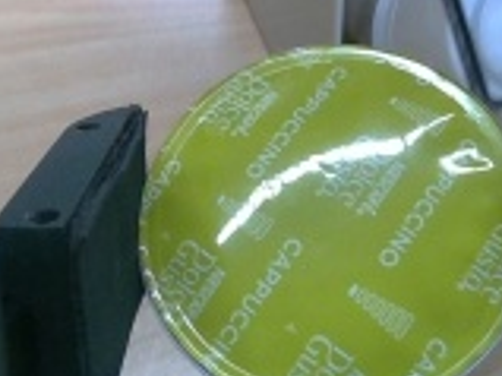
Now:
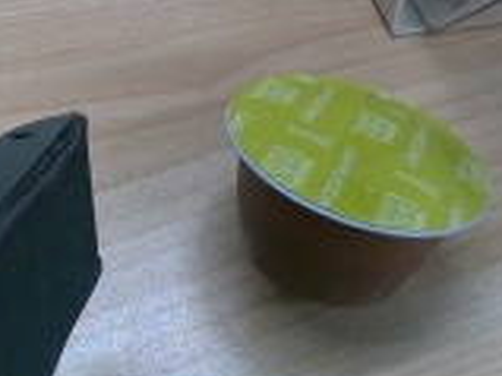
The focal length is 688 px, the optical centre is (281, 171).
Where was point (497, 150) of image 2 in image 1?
hidden
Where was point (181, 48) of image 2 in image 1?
hidden
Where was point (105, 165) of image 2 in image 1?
hidden
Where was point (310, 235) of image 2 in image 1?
moved
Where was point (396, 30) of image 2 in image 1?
hidden
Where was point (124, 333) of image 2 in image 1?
out of view
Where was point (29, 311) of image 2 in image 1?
on the gripper
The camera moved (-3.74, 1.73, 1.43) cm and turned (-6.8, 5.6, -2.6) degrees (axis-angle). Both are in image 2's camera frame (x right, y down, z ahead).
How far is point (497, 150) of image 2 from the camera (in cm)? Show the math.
Match in image 1: hidden, so can't triangulate
Estimated depth: about 18.4 cm
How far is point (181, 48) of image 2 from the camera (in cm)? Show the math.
Match in image 1: hidden, so can't triangulate
Estimated depth: about 18.4 cm
